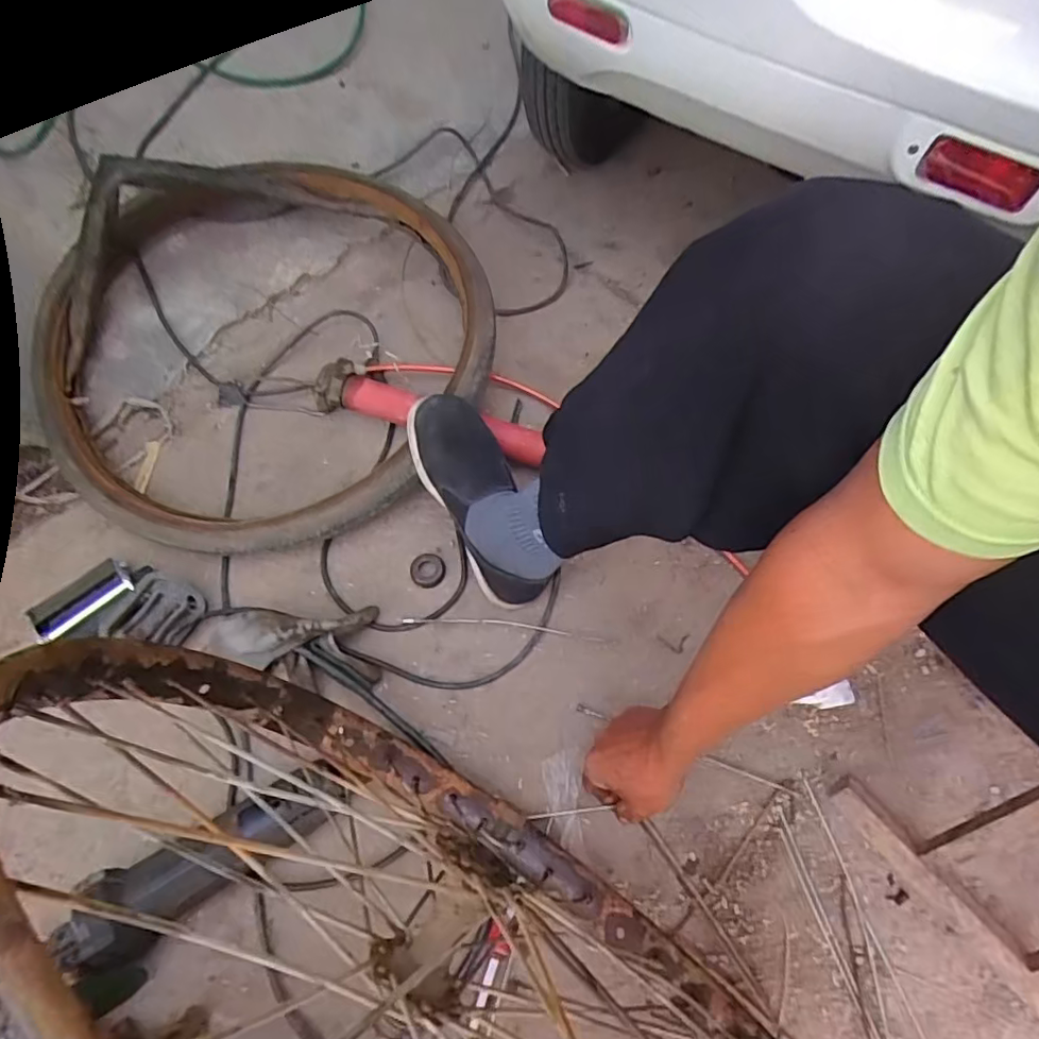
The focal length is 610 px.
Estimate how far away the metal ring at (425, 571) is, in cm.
71.1
